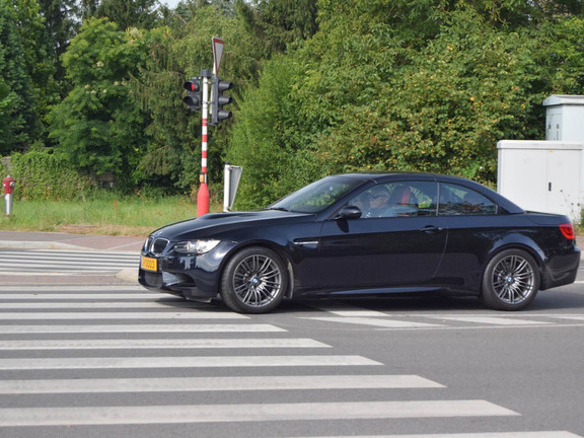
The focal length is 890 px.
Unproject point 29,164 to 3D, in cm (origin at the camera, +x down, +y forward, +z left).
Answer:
(-331, 5470, 1601)

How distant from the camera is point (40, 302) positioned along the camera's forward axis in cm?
1041

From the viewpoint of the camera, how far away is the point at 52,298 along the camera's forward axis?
1081 centimetres

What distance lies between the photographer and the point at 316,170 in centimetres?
2852

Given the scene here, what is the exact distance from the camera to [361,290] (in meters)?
9.73

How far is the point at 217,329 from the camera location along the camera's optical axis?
8.56 metres

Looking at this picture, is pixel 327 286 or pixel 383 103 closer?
pixel 327 286

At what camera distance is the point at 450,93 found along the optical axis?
2572 centimetres

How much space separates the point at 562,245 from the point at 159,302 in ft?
15.8

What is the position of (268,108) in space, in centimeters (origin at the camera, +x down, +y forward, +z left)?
(-392, 3184, 85)

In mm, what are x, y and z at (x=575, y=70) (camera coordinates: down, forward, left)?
(-4782, 28643, -9123)

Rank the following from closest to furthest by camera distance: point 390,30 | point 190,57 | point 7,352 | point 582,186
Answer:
1. point 7,352
2. point 582,186
3. point 390,30
4. point 190,57

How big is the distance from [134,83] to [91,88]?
15.2 feet

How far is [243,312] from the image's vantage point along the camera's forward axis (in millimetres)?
9514

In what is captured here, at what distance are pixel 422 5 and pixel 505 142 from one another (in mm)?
10108

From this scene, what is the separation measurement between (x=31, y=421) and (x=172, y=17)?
62351mm

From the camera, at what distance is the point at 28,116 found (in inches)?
2466

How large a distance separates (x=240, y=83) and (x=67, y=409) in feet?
143

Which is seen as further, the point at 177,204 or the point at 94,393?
the point at 177,204

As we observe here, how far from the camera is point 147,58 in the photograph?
184 ft

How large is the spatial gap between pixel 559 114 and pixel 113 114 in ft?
127

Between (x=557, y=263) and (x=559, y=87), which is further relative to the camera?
(x=559, y=87)

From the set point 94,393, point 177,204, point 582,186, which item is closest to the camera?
point 94,393
